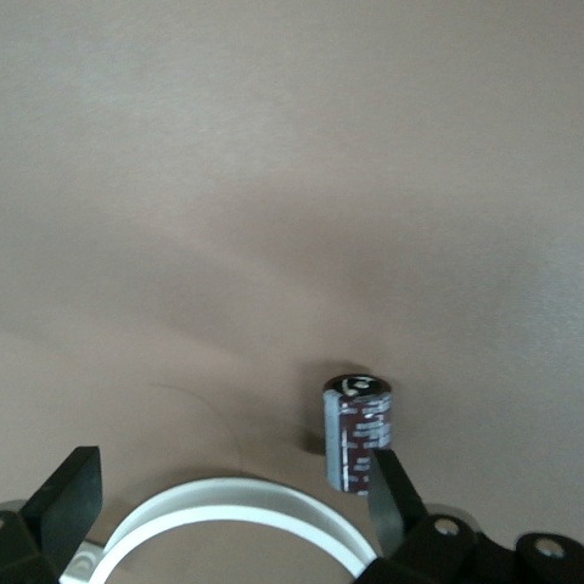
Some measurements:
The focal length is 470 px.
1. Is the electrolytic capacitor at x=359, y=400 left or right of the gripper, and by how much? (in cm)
right: 5.1 centimetres
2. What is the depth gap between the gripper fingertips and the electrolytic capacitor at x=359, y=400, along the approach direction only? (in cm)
3.8 centimetres
